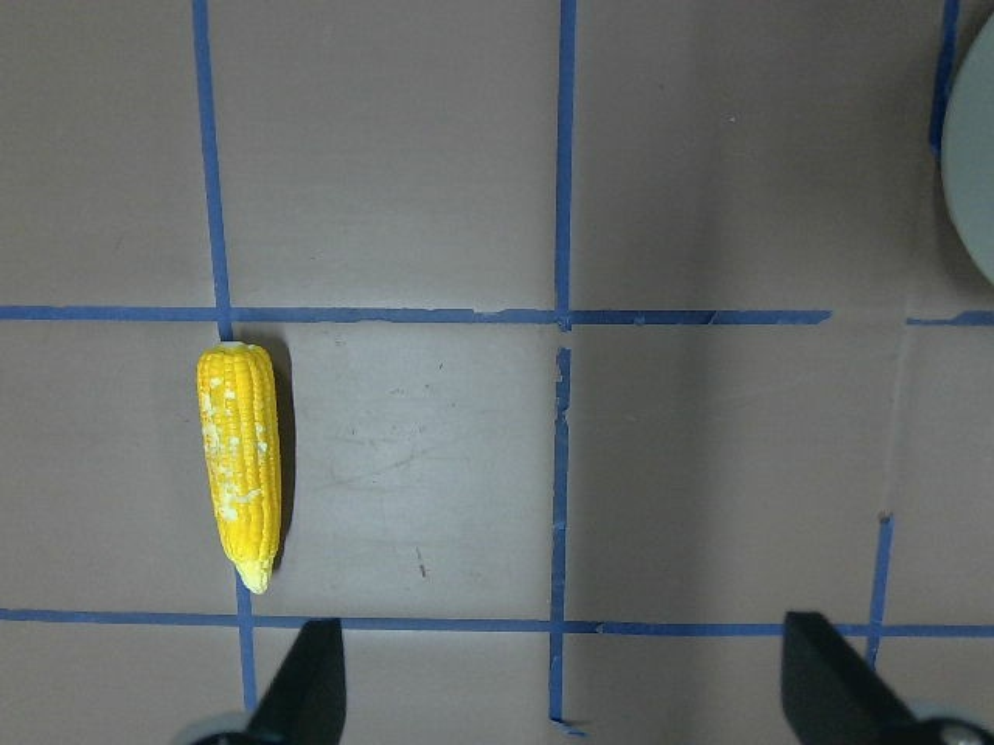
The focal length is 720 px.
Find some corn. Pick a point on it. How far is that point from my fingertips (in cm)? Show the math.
Where the fingertips would meet: pixel (557, 633), depth ≈ 16.0 cm
Corn: pixel (236, 388), depth ≈ 46.2 cm
Ahead = object depth - fingertip depth = 46.2 - 16.0 = 30.2 cm
Right of the fingertips ≈ -18.2 cm
Down from the fingertips ≈ -4.9 cm
Distance = √(ahead² + right² + down²) = √(30.2² + (-18.2)² + (-4.9)²) = 35.6 cm
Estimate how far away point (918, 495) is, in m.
0.518
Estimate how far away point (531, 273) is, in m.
0.491
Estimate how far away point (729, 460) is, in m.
0.515
